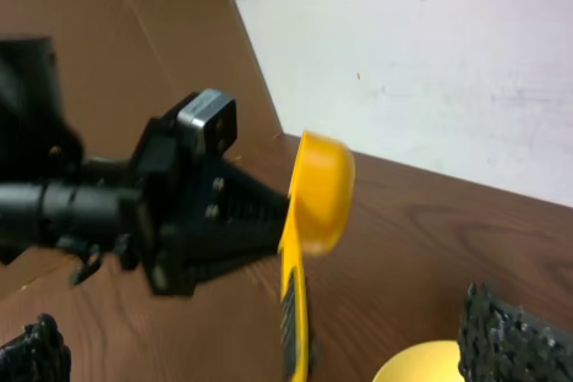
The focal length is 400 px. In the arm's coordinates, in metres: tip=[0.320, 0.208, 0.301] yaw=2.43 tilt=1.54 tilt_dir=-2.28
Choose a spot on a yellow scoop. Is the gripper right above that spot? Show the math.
Yellow scoop: at (323, 172)
Spot straight below the gripper: below the picture
Error right in the picture ≈ 0.033 m
Error up in the picture ≈ 0.098 m
Picture right, in the arm's axes = (cos(yaw), sin(yaw)) = (cos(2.43), sin(2.43)) = (-0.757, 0.653)
Picture up, in the arm's axes = (-sin(yaw), cos(yaw)) = (-0.653, -0.757)
Move = error right × picture right + error up × picture up = 0.033 × (-0.757, 0.653) + 0.098 × (-0.653, -0.757) = (-0.089, -0.053) m
Target = tip + move = (0.320, 0.208) + (-0.089, -0.053) = (0.231, 0.155) m
Distance to move = √((-0.089)² + (-0.053)²) = 0.104 m
Lined up (within 0.02 m)? 0.104 ≥ 0.02, so no
